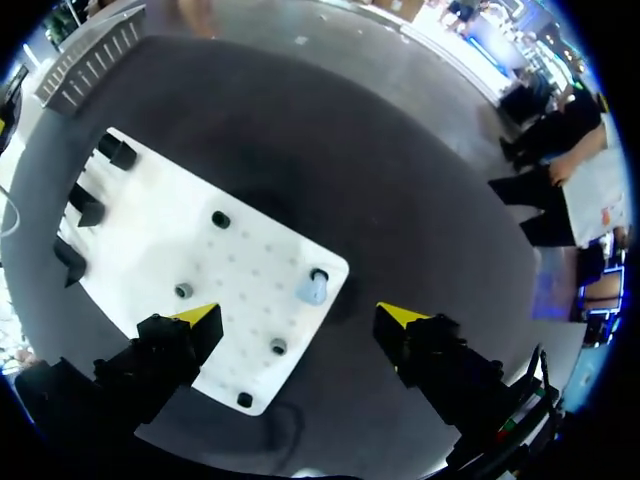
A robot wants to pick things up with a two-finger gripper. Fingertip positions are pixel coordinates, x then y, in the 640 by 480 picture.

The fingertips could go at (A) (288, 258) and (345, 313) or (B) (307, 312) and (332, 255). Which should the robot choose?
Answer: A

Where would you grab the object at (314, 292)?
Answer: [[297, 274], [332, 305]]

